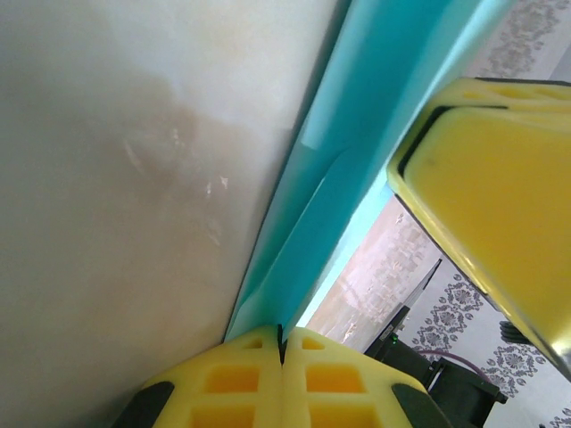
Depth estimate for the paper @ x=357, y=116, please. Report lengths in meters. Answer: ~0.059 meters
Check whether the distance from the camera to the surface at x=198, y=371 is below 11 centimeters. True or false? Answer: true
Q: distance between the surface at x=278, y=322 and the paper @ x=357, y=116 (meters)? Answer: ~0.051 meters
